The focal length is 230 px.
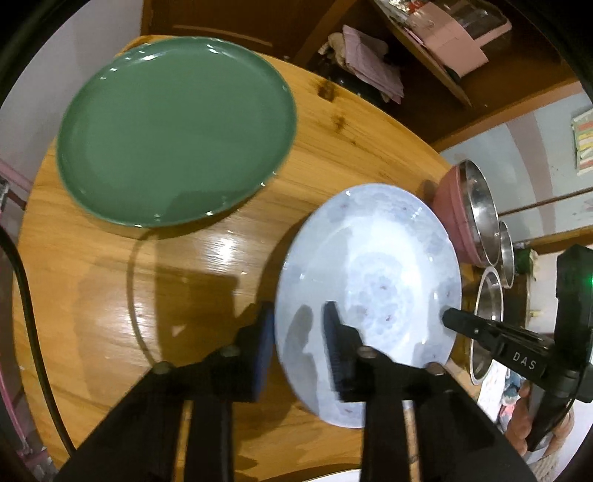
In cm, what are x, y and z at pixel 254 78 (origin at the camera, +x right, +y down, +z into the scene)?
(-3.3, -14.0, 14.3)

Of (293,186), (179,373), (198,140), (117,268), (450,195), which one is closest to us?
(179,373)

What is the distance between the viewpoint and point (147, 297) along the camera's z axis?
111mm

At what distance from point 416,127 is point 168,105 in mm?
768

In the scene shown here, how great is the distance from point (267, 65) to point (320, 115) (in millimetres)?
70

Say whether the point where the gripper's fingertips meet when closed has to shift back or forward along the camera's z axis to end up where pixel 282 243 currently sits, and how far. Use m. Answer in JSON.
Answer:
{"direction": "forward", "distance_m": 0.021}

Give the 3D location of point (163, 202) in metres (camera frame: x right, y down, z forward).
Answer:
(-0.076, -0.028, 0.114)

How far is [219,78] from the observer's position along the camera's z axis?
0.135 m

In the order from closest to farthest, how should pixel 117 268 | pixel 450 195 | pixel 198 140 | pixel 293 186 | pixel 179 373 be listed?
pixel 179 373 → pixel 117 268 → pixel 198 140 → pixel 293 186 → pixel 450 195

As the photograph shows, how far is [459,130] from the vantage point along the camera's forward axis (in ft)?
1.491

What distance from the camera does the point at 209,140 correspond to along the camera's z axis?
0.132 m

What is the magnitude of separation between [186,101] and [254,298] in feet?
0.494

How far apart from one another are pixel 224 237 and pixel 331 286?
0.075m

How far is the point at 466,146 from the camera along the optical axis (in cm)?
51.9

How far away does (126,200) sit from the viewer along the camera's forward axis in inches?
4.08

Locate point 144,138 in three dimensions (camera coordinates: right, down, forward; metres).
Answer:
(-0.100, -0.076, 0.114)

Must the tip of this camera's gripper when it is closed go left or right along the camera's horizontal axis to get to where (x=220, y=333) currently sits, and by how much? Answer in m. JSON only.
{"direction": "left", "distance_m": 0.044}

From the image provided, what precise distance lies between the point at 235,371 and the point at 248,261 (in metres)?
0.078

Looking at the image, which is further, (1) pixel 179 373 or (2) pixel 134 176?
(2) pixel 134 176

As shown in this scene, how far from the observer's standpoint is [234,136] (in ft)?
0.453

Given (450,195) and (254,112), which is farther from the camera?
(450,195)

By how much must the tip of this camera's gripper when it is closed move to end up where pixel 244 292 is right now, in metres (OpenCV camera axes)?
(-0.030, -0.010, 0.006)

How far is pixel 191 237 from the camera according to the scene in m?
0.127

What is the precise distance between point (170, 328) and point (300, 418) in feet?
0.369

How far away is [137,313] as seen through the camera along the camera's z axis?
0.106 metres

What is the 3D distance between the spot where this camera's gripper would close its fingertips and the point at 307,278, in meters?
0.021

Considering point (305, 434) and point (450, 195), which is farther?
point (450, 195)
